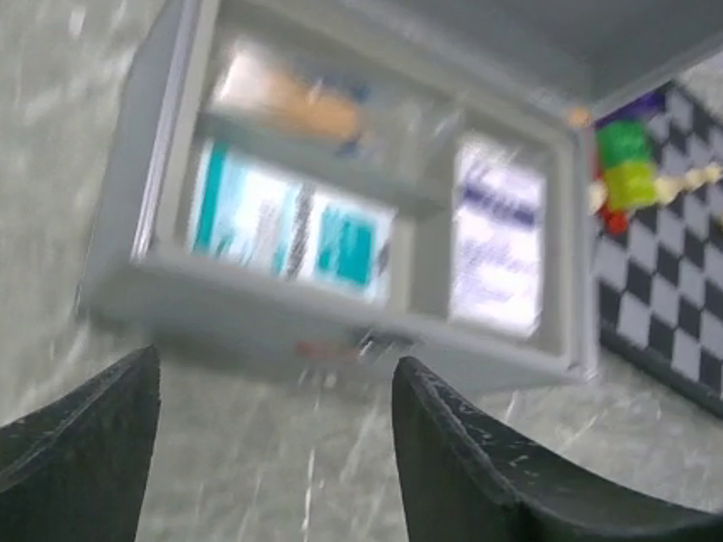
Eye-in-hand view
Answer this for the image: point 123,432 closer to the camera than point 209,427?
Yes
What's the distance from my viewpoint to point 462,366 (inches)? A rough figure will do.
14
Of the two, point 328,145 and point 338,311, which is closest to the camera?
point 338,311
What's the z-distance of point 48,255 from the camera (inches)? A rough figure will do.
13
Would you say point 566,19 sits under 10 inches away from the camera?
No
